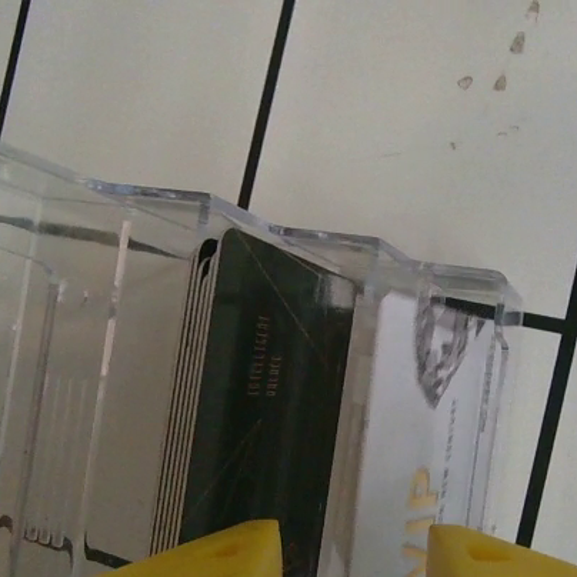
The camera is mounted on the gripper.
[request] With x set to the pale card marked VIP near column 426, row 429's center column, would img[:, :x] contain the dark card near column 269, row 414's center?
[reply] yes
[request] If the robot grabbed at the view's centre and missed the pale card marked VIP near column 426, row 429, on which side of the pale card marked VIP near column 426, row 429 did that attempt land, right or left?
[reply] left
